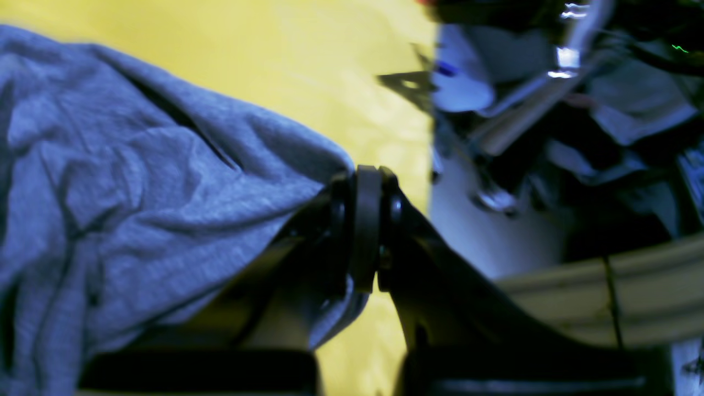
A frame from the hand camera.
* **spatial distance point (349, 129) to point (292, 83) (cm):** 6.3
* **closer to camera (point (410, 27) vs point (359, 368)):** point (359, 368)
* **point (392, 52) camera depth (cm):** 35.2
* **point (349, 129) depth value (cm):** 27.6
* **distance from camera to point (292, 83) (cm):** 25.7
